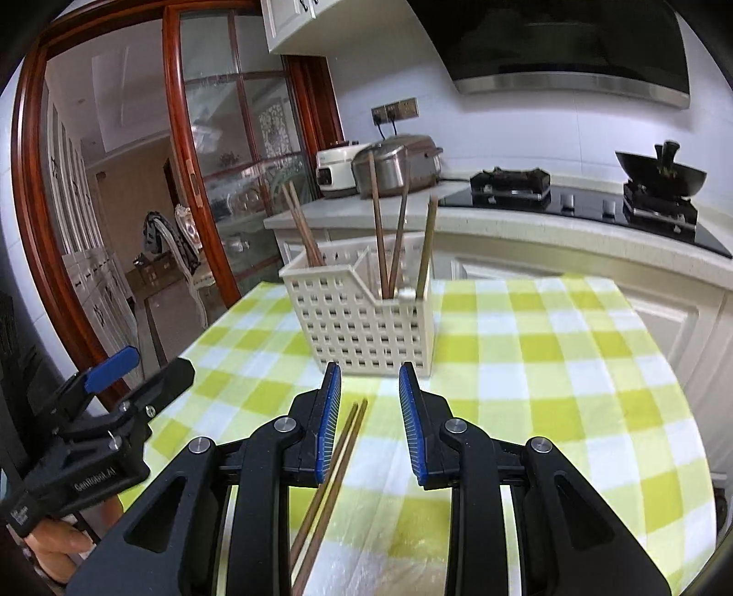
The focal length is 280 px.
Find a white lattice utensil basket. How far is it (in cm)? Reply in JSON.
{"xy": [370, 333], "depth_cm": 29.8}
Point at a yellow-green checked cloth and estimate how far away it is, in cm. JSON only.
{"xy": [555, 359], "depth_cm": 28.9}
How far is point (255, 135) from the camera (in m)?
1.144
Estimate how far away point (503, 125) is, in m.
0.828
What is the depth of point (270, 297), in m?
0.608
